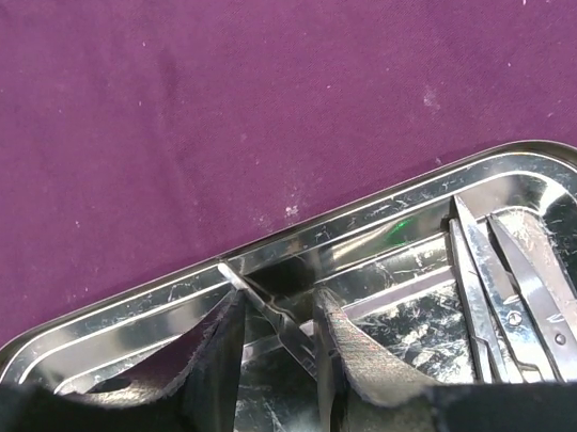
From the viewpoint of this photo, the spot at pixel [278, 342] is 15.2 centimeters away.
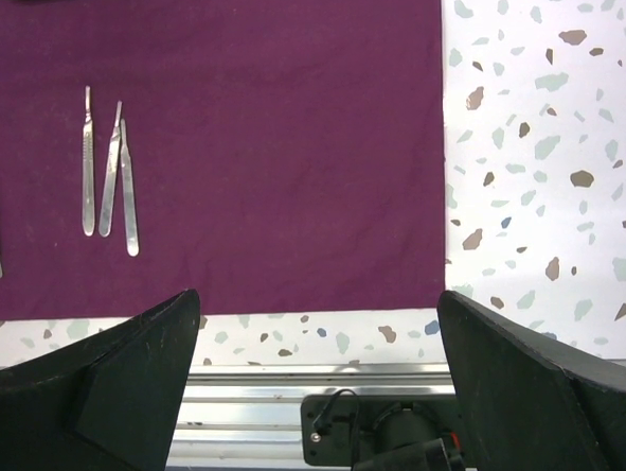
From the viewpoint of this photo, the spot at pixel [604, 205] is 34.7 centimeters away.
